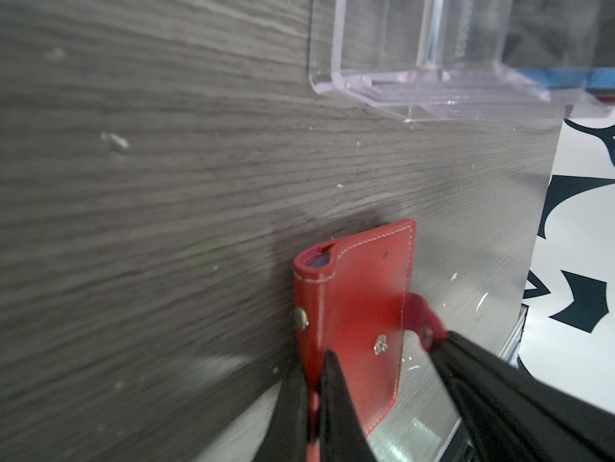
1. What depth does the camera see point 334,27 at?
Around 3.1 inches.
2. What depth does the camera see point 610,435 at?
Around 3.1 inches.
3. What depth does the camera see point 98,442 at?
Around 2.5 inches.
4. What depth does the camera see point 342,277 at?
Around 3.4 inches.
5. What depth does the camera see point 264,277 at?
Around 3.4 inches.
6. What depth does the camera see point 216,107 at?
Around 2.5 inches.
